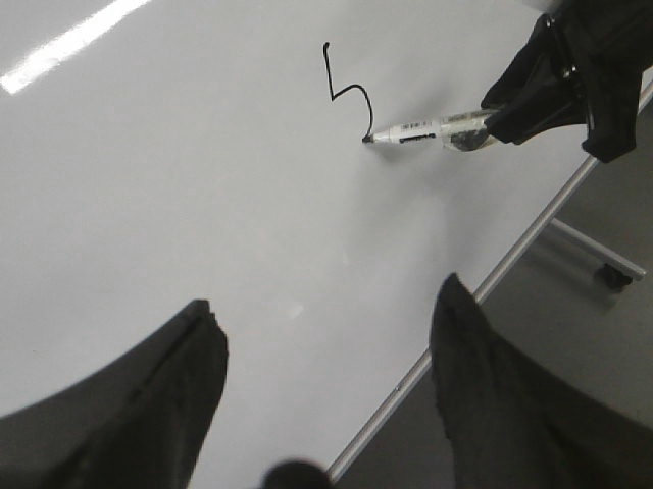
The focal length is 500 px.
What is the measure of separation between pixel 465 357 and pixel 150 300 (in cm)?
27.8

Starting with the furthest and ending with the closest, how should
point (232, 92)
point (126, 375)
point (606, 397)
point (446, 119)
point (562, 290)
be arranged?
point (562, 290) → point (606, 397) → point (446, 119) → point (232, 92) → point (126, 375)

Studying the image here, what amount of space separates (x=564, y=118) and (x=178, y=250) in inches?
10.41

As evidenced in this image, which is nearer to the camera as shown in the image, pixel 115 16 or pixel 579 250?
pixel 115 16

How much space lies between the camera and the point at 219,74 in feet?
1.093

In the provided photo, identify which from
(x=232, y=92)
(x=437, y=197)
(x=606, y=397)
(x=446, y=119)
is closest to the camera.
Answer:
(x=232, y=92)

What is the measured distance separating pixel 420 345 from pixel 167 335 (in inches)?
16.61

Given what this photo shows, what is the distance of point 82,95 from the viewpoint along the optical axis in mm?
291

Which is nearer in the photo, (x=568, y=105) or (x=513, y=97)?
(x=568, y=105)

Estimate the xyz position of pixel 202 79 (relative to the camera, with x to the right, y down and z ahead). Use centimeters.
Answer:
(-8.1, -9.3, 32.7)

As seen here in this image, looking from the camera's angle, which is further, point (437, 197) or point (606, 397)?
point (606, 397)

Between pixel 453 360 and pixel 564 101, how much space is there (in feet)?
0.828

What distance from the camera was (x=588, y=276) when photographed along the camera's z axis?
49.31 inches

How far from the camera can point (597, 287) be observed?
123.4 cm

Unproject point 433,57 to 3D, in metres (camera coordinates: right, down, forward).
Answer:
(0.090, -0.141, 0.430)

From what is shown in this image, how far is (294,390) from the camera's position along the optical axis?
0.412 m

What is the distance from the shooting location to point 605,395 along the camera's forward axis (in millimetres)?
1102

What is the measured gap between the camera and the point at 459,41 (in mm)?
443

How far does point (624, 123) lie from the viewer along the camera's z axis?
0.856ft

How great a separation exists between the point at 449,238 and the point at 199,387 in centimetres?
40.6

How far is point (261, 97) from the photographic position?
0.352m

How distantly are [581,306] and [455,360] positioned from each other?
126.9 cm

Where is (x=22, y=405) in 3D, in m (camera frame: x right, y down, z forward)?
(-0.184, 0.111, 0.304)
